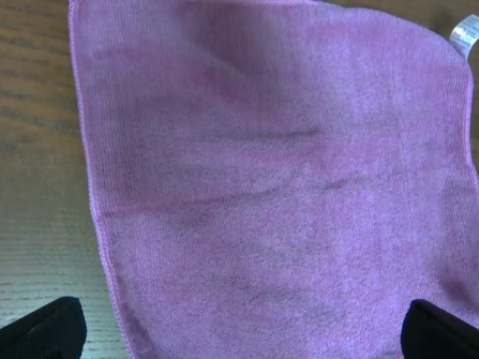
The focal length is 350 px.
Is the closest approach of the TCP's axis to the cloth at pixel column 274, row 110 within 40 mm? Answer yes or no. yes
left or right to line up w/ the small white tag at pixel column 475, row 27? right
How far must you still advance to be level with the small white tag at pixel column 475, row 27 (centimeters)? 26.1 cm
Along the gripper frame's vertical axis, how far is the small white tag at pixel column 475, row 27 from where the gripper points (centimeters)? up: 7.0 cm
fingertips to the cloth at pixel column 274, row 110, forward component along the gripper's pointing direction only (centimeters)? 18.8 cm
